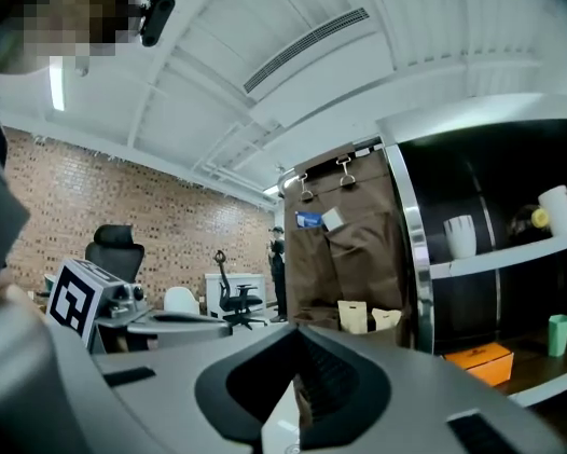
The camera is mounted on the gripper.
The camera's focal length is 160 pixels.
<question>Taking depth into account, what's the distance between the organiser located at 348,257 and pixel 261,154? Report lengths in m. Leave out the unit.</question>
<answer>2.74</answer>
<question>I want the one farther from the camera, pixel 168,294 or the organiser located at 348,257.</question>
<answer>pixel 168,294</answer>
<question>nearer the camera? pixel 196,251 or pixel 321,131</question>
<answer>pixel 321,131</answer>
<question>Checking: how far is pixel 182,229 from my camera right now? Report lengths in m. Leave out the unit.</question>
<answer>2.49</answer>
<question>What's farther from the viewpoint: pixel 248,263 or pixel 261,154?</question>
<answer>pixel 248,263</answer>
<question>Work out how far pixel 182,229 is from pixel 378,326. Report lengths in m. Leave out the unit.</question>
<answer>2.91</answer>
